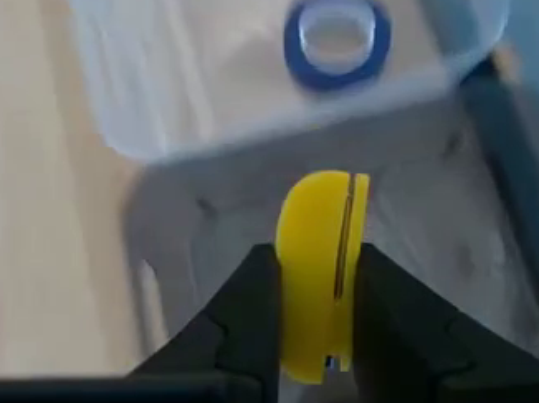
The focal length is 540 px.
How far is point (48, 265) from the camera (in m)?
0.322
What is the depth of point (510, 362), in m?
0.063
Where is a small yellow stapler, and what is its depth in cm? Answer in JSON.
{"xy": [319, 266], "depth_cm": 10.1}
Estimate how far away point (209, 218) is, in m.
0.315
